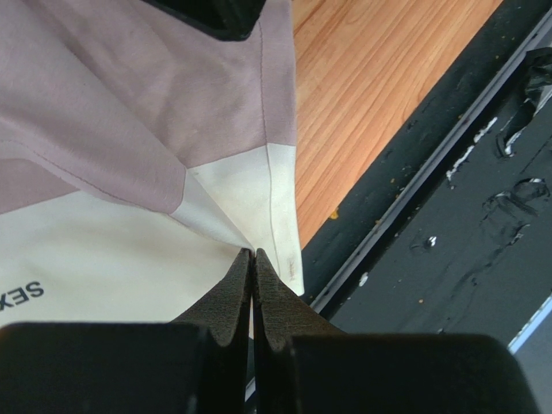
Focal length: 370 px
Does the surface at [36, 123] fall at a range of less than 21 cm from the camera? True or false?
True
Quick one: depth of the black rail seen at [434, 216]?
Somewhere near 20.5 cm.
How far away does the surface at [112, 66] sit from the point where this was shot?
Its depth is about 14.0 cm.
